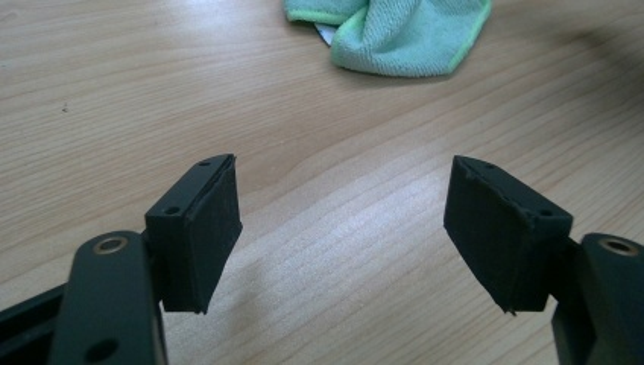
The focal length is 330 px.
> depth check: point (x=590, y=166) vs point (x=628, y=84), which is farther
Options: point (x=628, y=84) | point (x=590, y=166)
point (x=628, y=84)
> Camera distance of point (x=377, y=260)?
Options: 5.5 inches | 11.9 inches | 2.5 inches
5.5 inches
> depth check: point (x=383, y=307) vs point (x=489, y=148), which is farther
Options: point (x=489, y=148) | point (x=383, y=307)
point (x=489, y=148)
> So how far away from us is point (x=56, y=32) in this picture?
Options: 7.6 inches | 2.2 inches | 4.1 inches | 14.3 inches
7.6 inches
